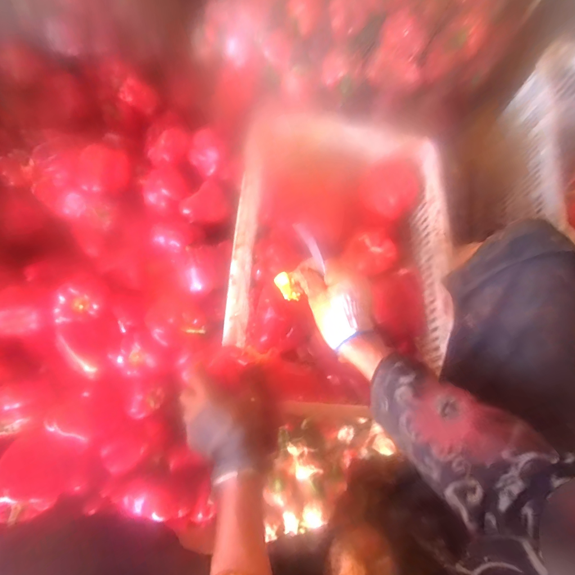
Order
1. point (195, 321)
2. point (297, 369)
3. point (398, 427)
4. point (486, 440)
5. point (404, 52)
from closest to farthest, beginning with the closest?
point (486, 440), point (398, 427), point (297, 369), point (195, 321), point (404, 52)

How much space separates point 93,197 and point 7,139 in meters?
0.356

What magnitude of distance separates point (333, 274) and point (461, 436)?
215 mm

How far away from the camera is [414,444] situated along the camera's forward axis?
0.337 m

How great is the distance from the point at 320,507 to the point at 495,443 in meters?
0.433

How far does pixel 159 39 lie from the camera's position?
1037 millimetres

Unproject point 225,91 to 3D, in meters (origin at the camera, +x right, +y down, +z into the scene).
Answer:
(-0.159, -0.507, 0.878)

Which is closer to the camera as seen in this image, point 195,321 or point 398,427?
point 398,427

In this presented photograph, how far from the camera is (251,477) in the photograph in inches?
14.86

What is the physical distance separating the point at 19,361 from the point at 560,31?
1.733 meters

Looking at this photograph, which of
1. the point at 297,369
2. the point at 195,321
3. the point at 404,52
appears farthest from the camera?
the point at 404,52

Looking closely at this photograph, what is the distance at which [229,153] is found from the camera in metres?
0.816

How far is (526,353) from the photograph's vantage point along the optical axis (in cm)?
37.2

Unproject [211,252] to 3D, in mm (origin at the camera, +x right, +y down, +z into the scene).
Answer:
(-146, -66, 650)

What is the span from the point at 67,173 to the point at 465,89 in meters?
1.227

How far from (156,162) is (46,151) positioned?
9.62 inches

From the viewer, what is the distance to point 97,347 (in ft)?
2.093

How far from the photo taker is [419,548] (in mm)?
300

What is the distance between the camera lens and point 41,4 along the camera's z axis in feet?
3.028

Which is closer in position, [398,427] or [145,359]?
[398,427]

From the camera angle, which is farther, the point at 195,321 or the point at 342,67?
the point at 342,67

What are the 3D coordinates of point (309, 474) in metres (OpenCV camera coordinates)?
(0.041, 0.351, 0.639)

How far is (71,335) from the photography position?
2.067 ft
